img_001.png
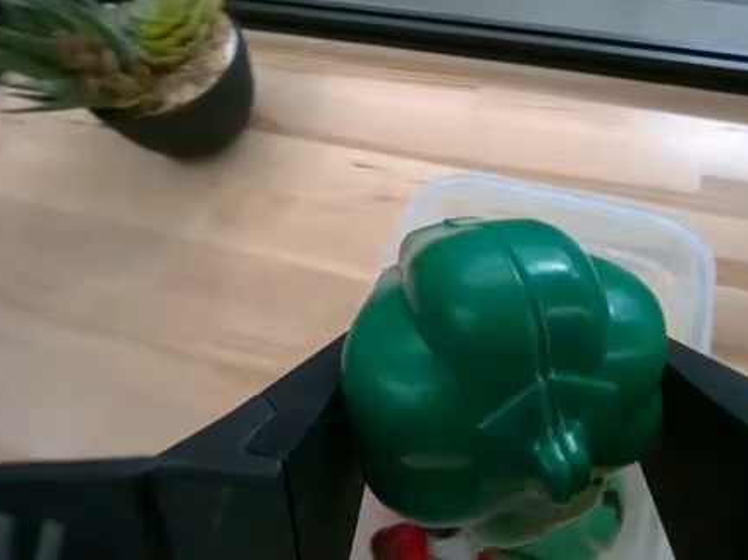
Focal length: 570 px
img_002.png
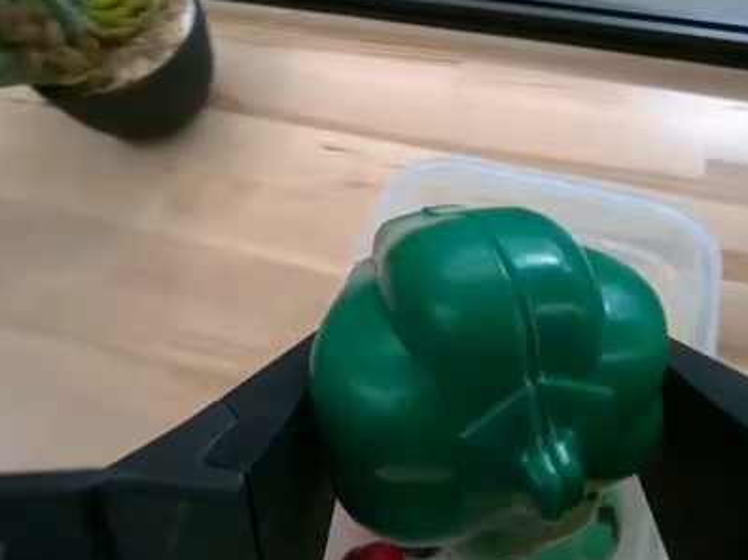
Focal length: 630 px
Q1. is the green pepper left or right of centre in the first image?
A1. right

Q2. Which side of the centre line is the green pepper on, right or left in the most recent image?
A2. right

